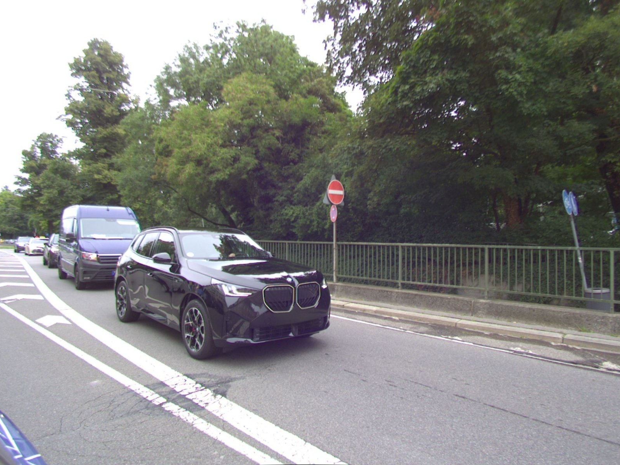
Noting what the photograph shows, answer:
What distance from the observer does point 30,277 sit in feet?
48.1

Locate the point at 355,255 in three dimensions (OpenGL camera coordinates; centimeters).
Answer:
(203, -97, -1708)

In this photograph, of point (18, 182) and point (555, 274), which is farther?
point (18, 182)

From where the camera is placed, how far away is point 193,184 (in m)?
17.0

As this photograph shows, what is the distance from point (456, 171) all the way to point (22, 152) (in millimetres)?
61317

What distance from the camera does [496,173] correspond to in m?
10.8

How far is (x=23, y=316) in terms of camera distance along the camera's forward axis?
7261 mm

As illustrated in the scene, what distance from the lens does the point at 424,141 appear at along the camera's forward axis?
9797 millimetres

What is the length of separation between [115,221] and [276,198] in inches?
335

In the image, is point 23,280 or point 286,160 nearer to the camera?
point 23,280

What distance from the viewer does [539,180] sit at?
12265mm

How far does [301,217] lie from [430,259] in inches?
276

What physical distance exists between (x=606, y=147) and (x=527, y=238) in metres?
5.38

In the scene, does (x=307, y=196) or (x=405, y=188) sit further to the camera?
(x=307, y=196)

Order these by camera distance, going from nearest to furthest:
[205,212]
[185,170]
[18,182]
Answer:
1. [185,170]
2. [205,212]
3. [18,182]

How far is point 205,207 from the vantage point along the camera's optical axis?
24864 millimetres

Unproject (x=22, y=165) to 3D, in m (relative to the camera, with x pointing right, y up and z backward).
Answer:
(-39.62, 8.96, -53.04)

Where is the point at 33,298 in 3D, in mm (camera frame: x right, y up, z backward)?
(-6817, -1577, -9511)

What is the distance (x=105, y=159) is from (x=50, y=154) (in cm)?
2258

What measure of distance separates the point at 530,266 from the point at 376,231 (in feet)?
19.2

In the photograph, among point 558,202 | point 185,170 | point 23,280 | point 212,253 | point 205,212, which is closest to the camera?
point 212,253

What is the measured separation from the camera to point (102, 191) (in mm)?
39031

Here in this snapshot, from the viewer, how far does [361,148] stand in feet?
36.8
